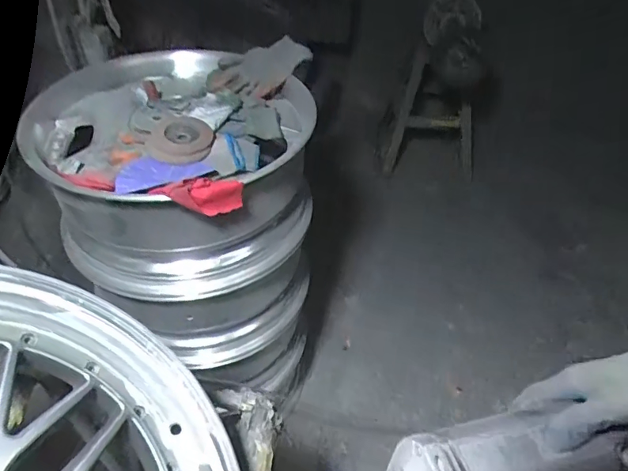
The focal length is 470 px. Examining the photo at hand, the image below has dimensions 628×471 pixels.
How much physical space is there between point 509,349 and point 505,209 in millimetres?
535

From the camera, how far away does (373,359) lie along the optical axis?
140.9 cm

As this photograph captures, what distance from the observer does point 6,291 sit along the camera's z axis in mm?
440

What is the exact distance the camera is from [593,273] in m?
1.728

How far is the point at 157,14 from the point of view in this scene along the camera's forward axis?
1365mm

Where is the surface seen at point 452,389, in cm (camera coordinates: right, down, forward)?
(40.2, 44.6, 136.1)

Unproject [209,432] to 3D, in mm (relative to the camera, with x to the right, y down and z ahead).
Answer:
(-107, 201, 479)

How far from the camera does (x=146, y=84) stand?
84.6 cm

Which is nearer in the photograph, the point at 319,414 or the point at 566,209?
the point at 319,414

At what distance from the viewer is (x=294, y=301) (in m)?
1.054

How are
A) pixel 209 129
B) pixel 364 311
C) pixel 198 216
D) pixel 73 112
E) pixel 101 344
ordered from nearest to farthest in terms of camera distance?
1. pixel 101 344
2. pixel 198 216
3. pixel 209 129
4. pixel 73 112
5. pixel 364 311

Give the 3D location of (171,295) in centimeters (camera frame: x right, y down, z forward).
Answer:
(-24.8, 10.5, 81.6)

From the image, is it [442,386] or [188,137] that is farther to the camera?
[442,386]

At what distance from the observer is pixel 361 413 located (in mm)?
1364

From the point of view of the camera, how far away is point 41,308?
458mm

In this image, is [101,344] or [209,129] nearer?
[101,344]

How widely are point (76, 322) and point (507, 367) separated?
54.90 inches

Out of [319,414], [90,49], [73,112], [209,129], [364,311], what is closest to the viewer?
[209,129]

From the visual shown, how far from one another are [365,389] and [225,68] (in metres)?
0.962

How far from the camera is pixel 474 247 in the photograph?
175.3cm

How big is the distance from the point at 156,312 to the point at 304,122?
0.435m

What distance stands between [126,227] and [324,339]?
829 millimetres

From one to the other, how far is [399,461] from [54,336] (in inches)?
14.03
